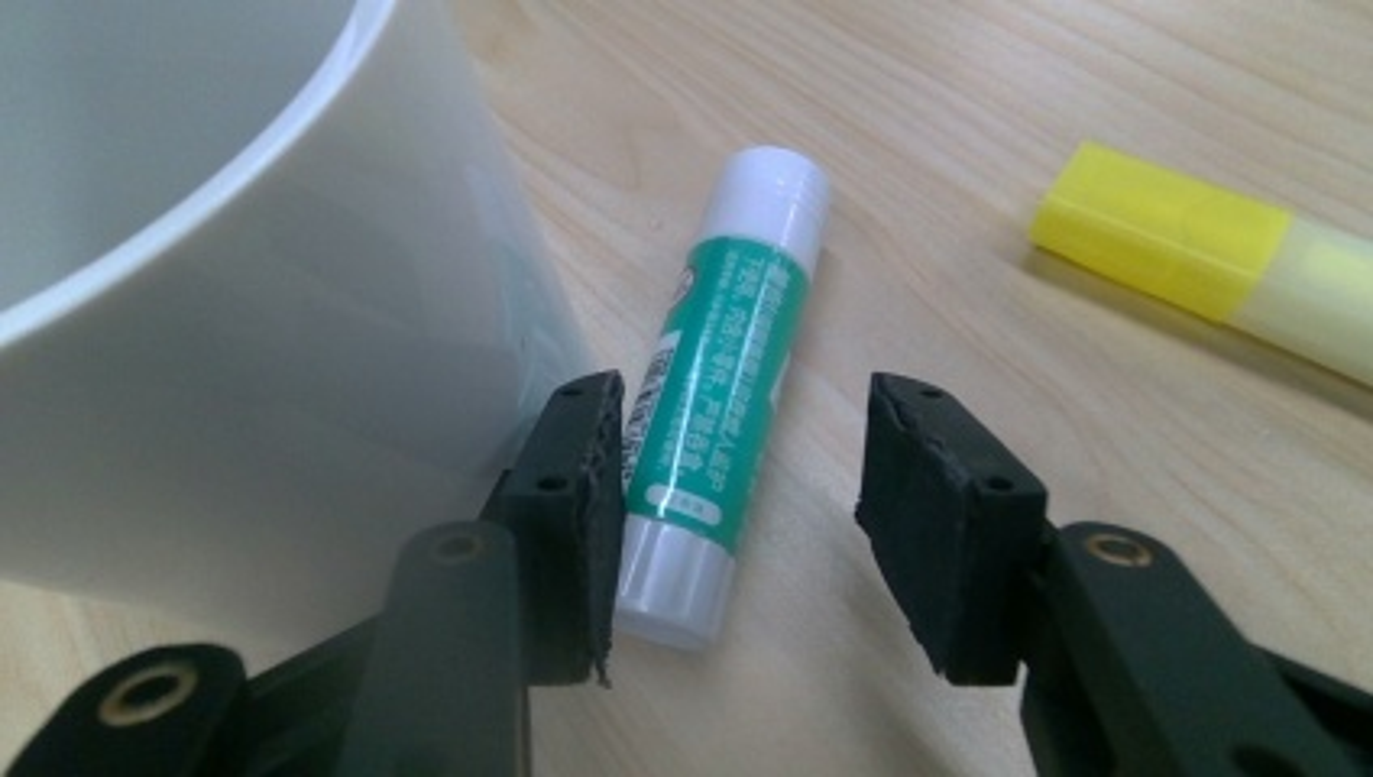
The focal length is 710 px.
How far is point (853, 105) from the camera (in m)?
0.187
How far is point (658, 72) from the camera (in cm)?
20.6
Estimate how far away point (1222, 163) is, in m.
0.160
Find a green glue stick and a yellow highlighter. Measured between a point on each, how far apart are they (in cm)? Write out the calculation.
Green glue stick: at (723, 380), depth ≈ 12.1 cm
Yellow highlighter: at (1209, 247), depth ≈ 13.1 cm
Difference across the image ≈ 9.5 cm
Depth difference = 13.1 - 12.1 = 1.0 cm
Total distance = sqrt(difference across the image^2 + depth difference^2) = sqrt(9.5^2 + 1.0^2) = 9.6 cm
